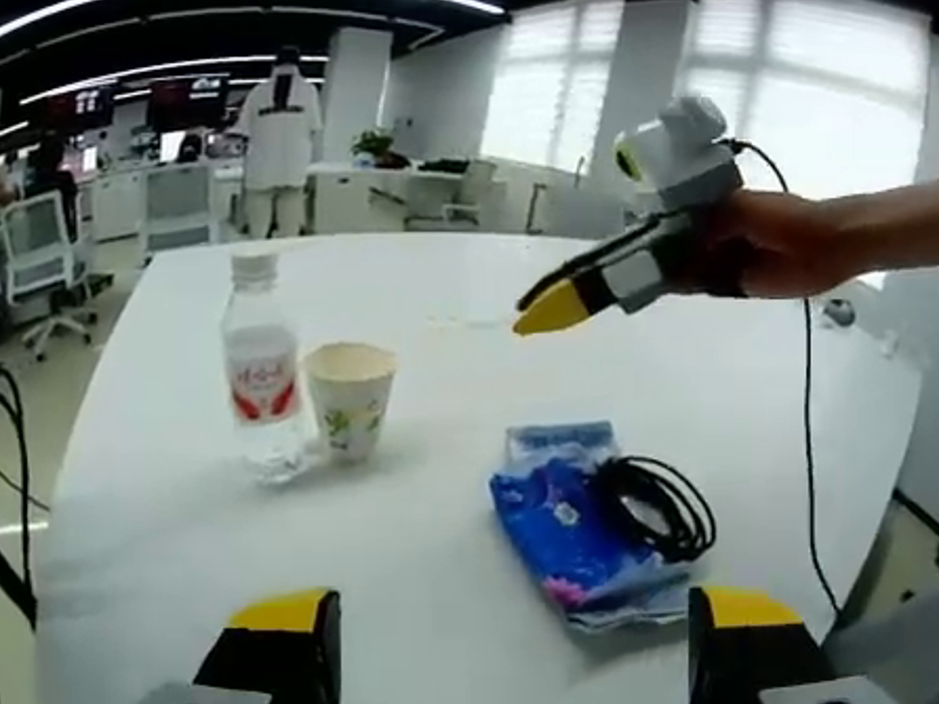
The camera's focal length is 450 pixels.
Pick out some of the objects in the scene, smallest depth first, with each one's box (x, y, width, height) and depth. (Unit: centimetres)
clear plastic water bottle: [221, 253, 84, 230]; 25.5 cm
blue tissue pack: [488, 422, 198, 210]; 27.2 cm
paper cup: [303, 344, 93, 118]; 30.6 cm
black coiled cable: [592, 455, 124, 108]; 36.5 cm
white office chair: [141, 160, 80, 99]; 170.1 cm
green potted plant: [352, 129, 42, 38]; 321.1 cm

